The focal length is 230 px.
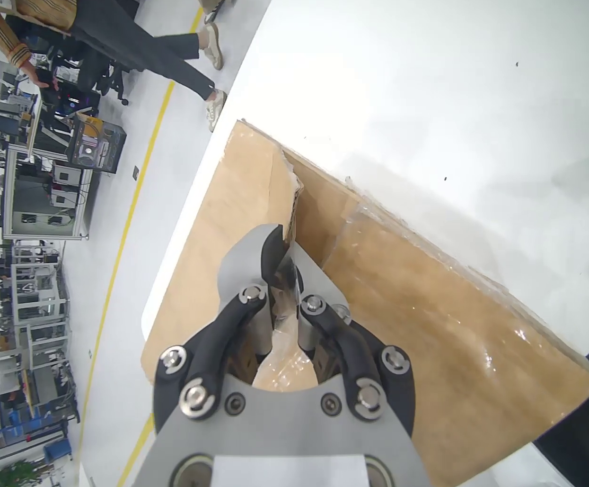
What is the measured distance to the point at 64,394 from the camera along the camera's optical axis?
308.7 centimetres

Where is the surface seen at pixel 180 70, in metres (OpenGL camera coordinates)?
(-0.612, 0.927, -1.140)

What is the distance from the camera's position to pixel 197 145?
4.843 ft

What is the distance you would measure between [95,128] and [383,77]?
2.78 m

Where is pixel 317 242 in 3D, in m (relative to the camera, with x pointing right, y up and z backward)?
(0.014, 0.001, -0.143)

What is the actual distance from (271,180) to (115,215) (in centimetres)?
278.2

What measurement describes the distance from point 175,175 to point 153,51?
76.9cm

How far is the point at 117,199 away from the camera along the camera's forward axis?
2.21 m

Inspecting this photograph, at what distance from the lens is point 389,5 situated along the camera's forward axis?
10.42 inches

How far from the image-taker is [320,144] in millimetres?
317

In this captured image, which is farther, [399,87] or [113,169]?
[113,169]

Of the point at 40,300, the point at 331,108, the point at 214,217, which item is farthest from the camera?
the point at 40,300

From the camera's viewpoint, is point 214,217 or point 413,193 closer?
point 214,217

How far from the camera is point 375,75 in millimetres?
277

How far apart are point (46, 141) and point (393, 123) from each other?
3219 mm

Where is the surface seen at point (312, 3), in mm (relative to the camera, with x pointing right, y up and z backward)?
(28, 366, -324)

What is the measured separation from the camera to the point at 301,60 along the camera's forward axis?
0.34m

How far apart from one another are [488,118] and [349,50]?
196mm

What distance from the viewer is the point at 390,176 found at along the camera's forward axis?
268 mm

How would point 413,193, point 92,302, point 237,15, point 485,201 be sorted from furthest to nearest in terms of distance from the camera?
point 92,302, point 237,15, point 413,193, point 485,201

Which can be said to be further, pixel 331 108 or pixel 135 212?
pixel 135 212

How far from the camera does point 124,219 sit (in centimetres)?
209.3

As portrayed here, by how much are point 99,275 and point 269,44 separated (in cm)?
315.0
